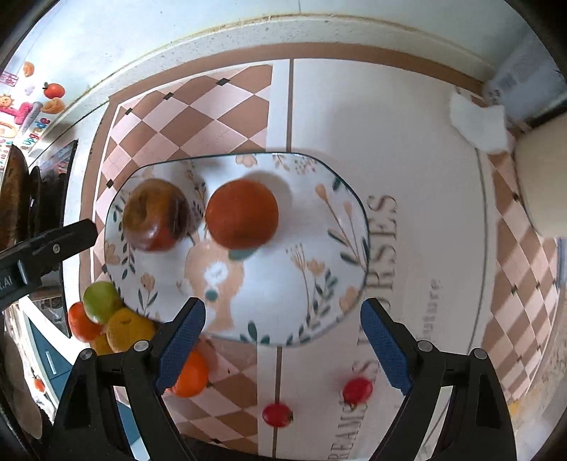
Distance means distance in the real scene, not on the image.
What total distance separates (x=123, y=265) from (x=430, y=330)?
34.8cm

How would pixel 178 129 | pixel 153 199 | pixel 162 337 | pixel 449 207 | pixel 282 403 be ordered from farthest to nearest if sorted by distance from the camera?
pixel 178 129
pixel 282 403
pixel 449 207
pixel 153 199
pixel 162 337

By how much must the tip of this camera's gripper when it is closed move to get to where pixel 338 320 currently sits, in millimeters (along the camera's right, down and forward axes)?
(43, 26, 32)

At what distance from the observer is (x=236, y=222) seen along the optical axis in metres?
0.146

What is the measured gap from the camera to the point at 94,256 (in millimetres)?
238

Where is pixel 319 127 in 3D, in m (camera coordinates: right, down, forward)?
(0.037, -0.112, 0.195)

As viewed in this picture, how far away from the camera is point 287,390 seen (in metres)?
0.195

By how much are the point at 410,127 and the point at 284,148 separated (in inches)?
5.47

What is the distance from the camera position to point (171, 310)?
194 millimetres

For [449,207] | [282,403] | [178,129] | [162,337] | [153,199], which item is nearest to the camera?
[162,337]

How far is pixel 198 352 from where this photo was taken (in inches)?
8.25

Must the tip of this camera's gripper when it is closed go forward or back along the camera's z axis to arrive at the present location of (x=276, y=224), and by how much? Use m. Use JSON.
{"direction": "forward", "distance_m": 0.033}

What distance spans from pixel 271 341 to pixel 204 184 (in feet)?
0.508

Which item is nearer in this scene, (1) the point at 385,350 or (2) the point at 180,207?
(1) the point at 385,350

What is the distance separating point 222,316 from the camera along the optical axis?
0.188 m

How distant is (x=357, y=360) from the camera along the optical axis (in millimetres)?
186

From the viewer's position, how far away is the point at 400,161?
0.183 metres

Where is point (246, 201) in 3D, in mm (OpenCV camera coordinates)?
(-24, -27, 144)

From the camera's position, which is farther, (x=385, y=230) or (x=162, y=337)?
(x=385, y=230)

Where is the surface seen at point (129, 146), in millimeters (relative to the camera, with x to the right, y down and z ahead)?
(-212, -132, 230)

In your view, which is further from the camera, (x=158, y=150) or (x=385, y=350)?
(x=158, y=150)

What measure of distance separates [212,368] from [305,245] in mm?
172

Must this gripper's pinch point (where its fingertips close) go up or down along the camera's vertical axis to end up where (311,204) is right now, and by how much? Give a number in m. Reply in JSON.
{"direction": "up", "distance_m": 0.068}

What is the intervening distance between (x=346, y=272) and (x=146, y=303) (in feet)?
0.670

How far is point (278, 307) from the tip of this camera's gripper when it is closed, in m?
0.062

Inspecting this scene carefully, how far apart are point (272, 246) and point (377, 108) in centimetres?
18.3

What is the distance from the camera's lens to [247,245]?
15.7 centimetres
